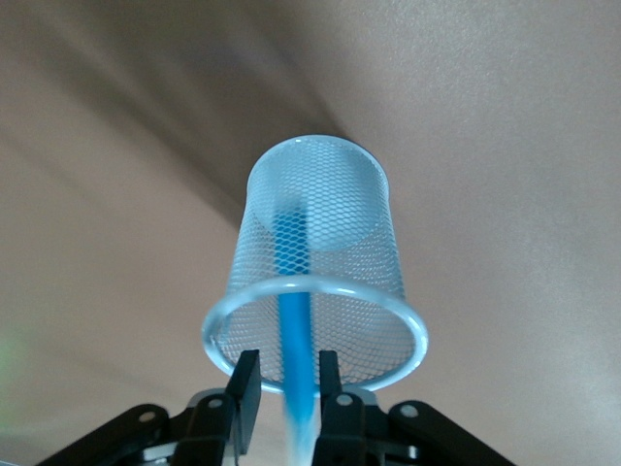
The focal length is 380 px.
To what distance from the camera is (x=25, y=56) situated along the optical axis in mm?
165

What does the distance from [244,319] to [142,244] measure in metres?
0.112

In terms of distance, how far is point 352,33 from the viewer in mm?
152

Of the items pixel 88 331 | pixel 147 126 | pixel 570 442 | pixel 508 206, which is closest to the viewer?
pixel 147 126

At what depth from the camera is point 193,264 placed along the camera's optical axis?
0.844ft

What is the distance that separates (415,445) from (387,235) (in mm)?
76

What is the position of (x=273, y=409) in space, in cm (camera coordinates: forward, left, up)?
(42.4, 4.5, -19.8)

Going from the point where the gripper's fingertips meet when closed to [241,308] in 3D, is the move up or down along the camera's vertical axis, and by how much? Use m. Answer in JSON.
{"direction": "up", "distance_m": 0.025}

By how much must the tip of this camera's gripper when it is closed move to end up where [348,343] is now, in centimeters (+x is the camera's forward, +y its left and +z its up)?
(1.5, -2.8, 0.8)

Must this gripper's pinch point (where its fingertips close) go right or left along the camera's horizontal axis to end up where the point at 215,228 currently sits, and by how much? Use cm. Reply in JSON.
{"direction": "left", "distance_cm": 4.9}

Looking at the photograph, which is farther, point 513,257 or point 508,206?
point 513,257

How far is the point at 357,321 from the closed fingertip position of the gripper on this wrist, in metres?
0.041

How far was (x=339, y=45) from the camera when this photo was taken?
0.510 ft

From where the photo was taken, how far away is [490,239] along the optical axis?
0.227 m

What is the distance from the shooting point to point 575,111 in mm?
169

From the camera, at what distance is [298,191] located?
0.152 m

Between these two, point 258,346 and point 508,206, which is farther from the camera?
point 508,206

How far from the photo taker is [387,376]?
159 millimetres

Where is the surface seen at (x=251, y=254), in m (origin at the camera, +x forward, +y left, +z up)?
(0.136, 0.022, -0.007)

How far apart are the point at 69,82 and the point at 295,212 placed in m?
0.126

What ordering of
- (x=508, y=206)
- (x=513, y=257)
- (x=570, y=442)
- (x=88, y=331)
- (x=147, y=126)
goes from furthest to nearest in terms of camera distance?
(x=570, y=442) → (x=88, y=331) → (x=513, y=257) → (x=508, y=206) → (x=147, y=126)

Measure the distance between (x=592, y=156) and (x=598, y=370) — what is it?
9.55 inches

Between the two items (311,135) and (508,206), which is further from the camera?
(508,206)

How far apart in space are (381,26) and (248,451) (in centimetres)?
56.9

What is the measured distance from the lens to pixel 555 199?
0.204 m

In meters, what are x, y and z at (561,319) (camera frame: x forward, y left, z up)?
(0.280, -0.187, -0.064)

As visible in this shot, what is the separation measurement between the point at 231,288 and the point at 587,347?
0.315m
